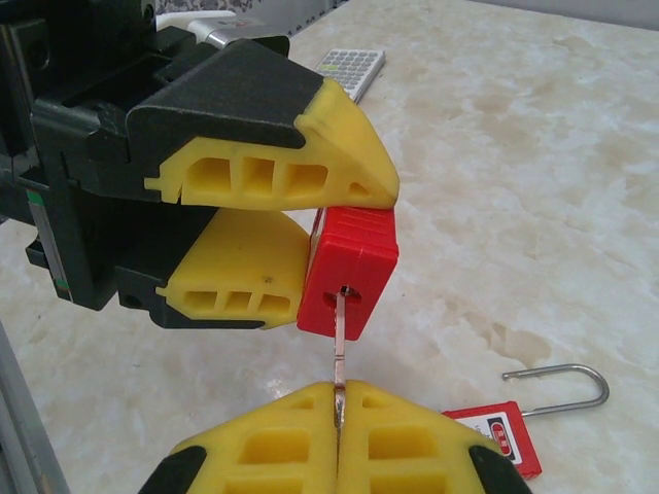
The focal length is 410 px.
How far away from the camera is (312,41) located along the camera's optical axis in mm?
604

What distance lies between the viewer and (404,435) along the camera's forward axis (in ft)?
0.23

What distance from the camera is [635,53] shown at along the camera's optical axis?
0.43m

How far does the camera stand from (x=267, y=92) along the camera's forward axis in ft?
0.33

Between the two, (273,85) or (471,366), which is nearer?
(273,85)

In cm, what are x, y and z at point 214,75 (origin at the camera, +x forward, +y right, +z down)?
(10.1, -2.9, -4.4)

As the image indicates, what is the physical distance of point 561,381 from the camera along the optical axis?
0.830 feet

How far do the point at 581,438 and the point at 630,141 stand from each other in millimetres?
275

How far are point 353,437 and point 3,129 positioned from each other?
0.335ft

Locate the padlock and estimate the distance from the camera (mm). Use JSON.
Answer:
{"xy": [350, 270], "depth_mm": 106}

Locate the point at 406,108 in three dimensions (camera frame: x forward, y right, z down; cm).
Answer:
(45.6, 8.6, -16.1)

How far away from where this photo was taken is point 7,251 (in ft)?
1.45

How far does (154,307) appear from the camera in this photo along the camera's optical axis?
0.13 m

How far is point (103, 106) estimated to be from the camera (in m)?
0.09

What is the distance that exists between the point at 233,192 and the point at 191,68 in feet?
0.13

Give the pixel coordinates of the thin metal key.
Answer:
(339, 355)

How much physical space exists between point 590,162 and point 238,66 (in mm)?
357

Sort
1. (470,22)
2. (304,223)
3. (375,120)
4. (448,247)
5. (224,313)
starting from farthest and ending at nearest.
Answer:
(470,22), (375,120), (304,223), (448,247), (224,313)

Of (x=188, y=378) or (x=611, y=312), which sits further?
(x=188, y=378)
